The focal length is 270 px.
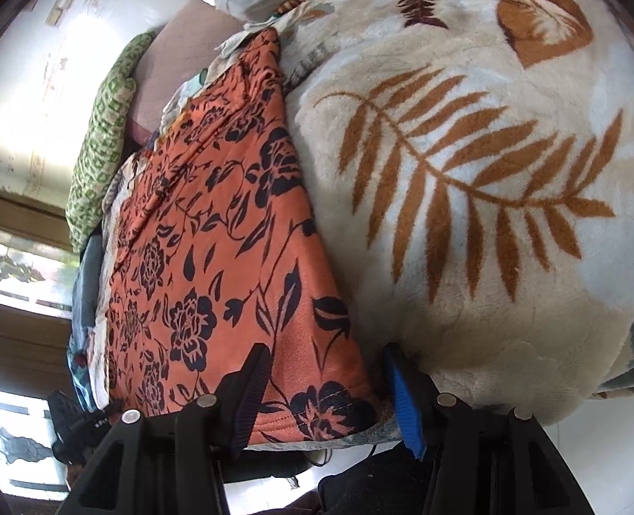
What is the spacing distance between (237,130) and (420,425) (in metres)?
0.28

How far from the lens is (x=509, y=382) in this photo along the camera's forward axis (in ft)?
0.26

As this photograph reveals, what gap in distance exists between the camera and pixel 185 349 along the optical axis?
0.643 ft

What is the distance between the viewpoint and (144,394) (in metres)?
0.25

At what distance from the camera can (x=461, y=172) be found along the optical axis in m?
0.10

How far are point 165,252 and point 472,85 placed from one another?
1.050 feet

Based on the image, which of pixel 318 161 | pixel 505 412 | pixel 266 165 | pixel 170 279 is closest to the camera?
pixel 505 412

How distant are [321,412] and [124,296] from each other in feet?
1.29

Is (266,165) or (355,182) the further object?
(266,165)

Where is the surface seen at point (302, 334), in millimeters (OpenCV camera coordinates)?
(-7, 36, 124)

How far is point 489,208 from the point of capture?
0.310 feet

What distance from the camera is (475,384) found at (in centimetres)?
8.9

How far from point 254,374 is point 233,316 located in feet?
0.27

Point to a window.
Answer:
(8, 275)

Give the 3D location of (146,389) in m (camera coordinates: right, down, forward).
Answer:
(-0.203, 0.151, 0.241)

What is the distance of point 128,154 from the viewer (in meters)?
0.66

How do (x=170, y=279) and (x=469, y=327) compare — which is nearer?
(x=469, y=327)

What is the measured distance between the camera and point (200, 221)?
0.771 feet

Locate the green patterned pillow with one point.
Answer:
[103, 144]

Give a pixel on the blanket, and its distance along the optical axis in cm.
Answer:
[493,187], 9.4 cm
